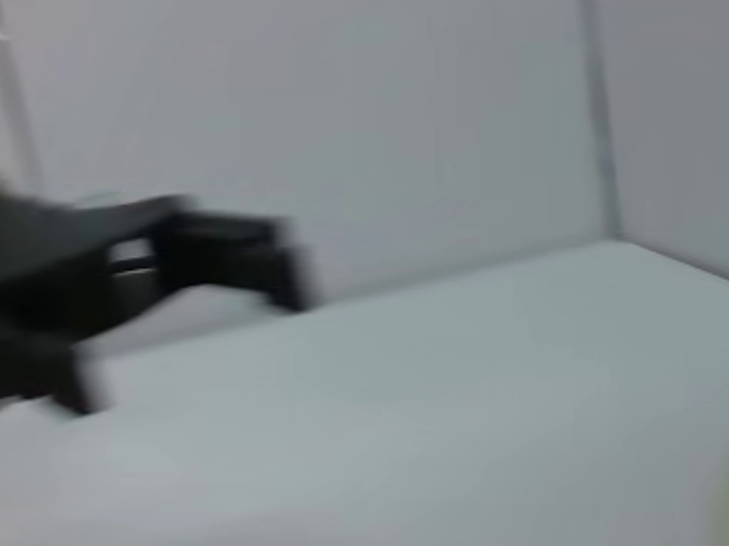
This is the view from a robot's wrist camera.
(1) Report the depth value at the white tabletop at pixel (499, 410). I need it in inches. Just the number. It may not be in the frame, in which case answer "N/A".
Solution: 27.4
(2) which is deeper the spot at pixel (220, 143) or the spot at pixel (391, 391)
Solution: spot at pixel (220, 143)
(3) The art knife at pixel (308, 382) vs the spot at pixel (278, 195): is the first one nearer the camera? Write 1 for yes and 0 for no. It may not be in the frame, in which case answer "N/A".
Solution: N/A
